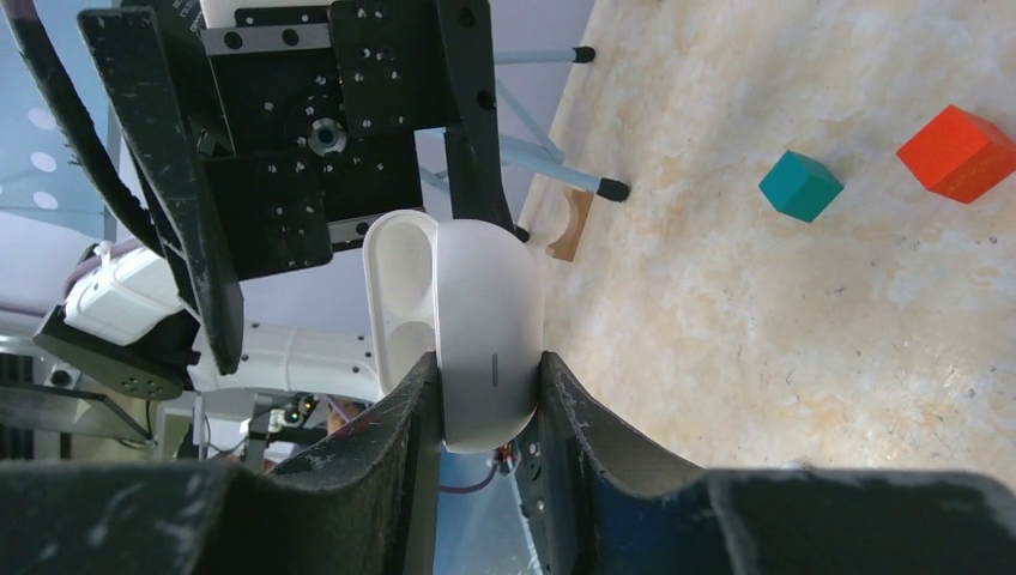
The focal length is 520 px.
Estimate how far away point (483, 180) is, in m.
0.184
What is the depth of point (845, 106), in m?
0.276
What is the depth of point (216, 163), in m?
0.197
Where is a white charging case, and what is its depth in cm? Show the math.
Location: (453, 276)
Opposite edges: (447, 221), (472, 452)
Size in the image = sqrt((472 - 447)^2 + (452 - 221)^2) = 232 px
True size: about 5.6 cm
Distance from the camera = focal length * true size / size in the image = 520 * 5.6 / 232 = 12.6 cm
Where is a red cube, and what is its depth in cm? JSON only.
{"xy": [957, 156], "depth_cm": 19.6}
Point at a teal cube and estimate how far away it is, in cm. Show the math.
Location: (798, 186)
Opposite edges: (775, 164), (822, 209)
Size in the image = sqrt((822 - 775)^2 + (209 - 164)^2) = 65 px
True size: about 3.4 cm
Distance from the camera = focal length * true size / size in the image = 520 * 3.4 / 65 = 27.2 cm
